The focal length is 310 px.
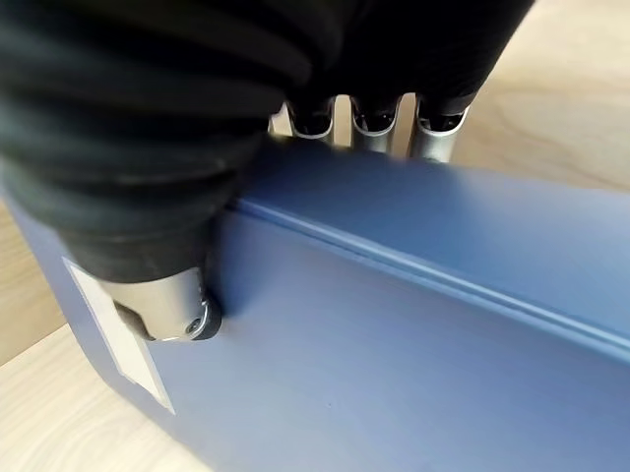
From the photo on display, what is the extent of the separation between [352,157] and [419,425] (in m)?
0.08

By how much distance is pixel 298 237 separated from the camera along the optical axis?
0.07 metres

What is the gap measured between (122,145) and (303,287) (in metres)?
0.05

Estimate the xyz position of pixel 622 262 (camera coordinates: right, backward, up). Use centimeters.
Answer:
(6.5, -6.2, -0.2)

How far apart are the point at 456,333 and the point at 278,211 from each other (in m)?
0.05

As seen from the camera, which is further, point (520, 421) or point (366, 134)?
point (366, 134)

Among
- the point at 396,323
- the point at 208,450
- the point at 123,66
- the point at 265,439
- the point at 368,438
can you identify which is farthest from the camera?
the point at 208,450

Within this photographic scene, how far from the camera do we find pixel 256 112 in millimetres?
65

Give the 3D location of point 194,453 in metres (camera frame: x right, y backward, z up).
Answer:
(-0.065, -0.194, -0.126)

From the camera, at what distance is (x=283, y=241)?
74 mm

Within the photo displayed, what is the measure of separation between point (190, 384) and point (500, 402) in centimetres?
11.7

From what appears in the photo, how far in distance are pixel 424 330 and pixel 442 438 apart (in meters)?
0.04

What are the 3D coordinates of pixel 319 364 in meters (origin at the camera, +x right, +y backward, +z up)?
(0.006, -0.089, -0.032)

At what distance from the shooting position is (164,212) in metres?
0.07

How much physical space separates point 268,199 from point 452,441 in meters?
0.08

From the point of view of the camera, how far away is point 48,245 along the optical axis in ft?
0.47

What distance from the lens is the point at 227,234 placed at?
83mm

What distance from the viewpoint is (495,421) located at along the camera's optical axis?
0.230 ft

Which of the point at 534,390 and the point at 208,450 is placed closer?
the point at 534,390

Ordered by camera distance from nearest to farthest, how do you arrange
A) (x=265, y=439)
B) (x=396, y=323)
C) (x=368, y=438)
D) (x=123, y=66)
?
(x=123, y=66) → (x=396, y=323) → (x=368, y=438) → (x=265, y=439)

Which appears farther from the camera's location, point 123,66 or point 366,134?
point 366,134

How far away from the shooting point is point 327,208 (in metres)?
0.07

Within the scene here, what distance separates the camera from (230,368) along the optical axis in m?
0.11
